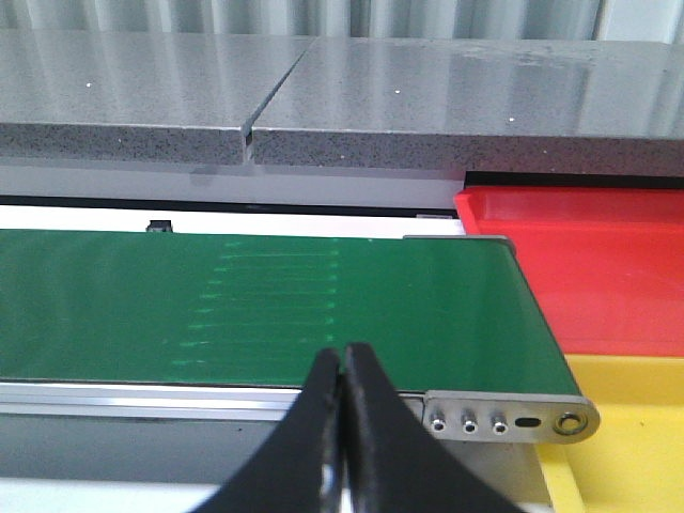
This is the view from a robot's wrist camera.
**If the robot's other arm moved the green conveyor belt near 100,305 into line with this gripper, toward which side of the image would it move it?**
right

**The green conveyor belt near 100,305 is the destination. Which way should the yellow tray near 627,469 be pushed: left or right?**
left

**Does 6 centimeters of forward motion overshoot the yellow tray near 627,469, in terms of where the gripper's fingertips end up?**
nope

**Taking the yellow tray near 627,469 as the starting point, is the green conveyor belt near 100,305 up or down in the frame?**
up

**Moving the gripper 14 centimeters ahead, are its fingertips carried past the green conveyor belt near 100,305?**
nope

